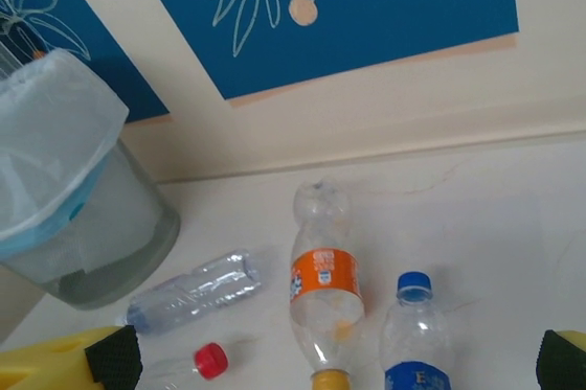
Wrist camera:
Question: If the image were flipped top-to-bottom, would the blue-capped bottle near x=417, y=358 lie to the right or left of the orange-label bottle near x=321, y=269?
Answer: right

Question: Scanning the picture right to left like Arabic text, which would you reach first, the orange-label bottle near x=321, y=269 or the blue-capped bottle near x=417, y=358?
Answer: the blue-capped bottle

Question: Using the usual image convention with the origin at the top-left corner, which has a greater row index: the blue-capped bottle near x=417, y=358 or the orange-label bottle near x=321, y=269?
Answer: the blue-capped bottle

